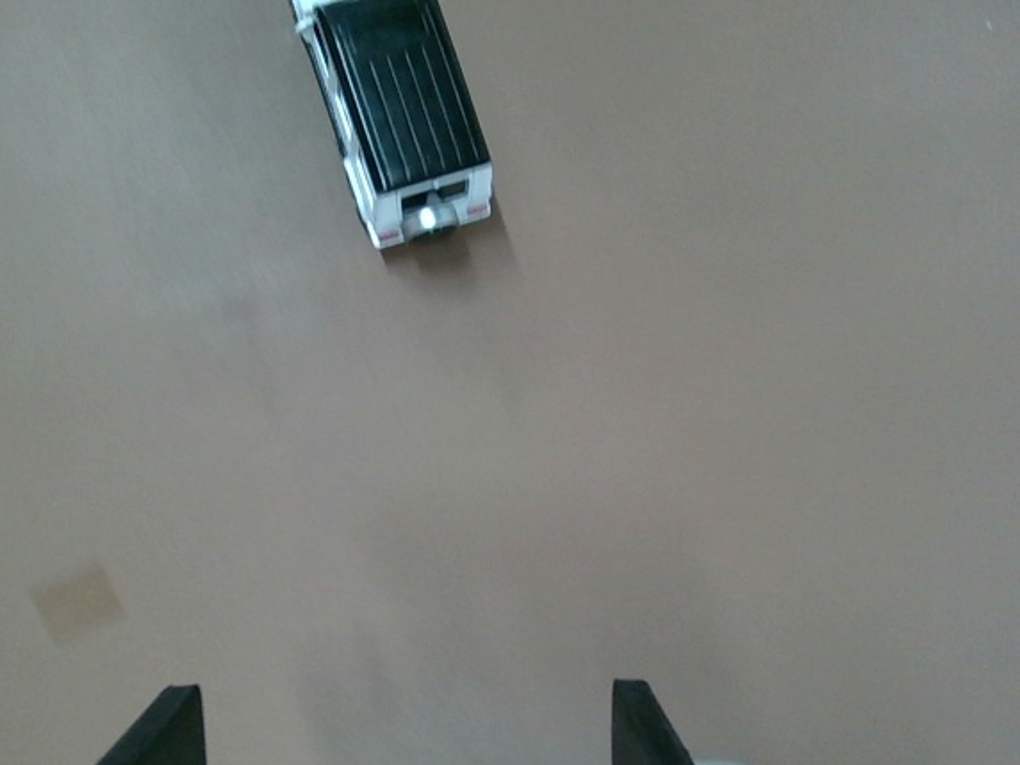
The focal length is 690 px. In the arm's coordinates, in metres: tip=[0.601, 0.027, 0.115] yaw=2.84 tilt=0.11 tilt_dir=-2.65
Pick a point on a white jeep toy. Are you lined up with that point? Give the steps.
White jeep toy: pixel (398, 120)
Going straight down, the gripper lands at: (408, 582)
Gap right in the image ~ -0.001 m
Gap up in the image ~ 0.171 m
Image right, in the arm's axes = (cos(yaw), sin(yaw)) = (cos(2.84), sin(2.84)) = (-0.955, 0.297)
Image up, in the arm's axes = (-sin(yaw), cos(yaw)) = (-0.297, -0.955)
Move = gap right * image right + gap up * image up = -0.001 * (-0.955, 0.297) + 0.171 * (-0.297, -0.955) = (-0.050, -0.164) m
Goal = tip + move = (0.601, 0.027) + (-0.050, -0.164) = (0.551, -0.137) m
Distance to move = sqrt((-0.050)**2 + (-0.164)**2) = 0.171 m
Lined up (within 0.02 m)? 0.171 >= 0.02, so no
